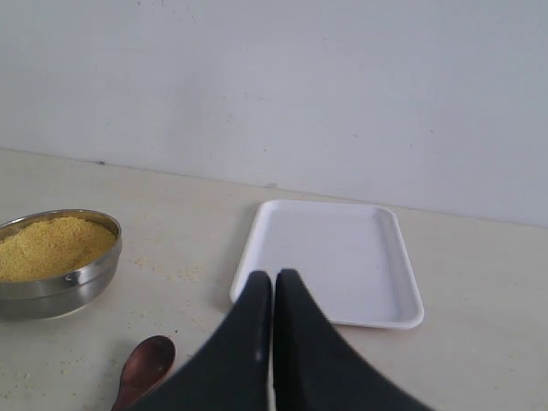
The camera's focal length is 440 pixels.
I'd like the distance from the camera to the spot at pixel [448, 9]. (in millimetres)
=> 545 millimetres
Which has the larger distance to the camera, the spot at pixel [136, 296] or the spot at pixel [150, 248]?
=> The spot at pixel [150, 248]
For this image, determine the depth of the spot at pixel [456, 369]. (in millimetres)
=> 399 millimetres
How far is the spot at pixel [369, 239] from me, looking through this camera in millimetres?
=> 594 millimetres
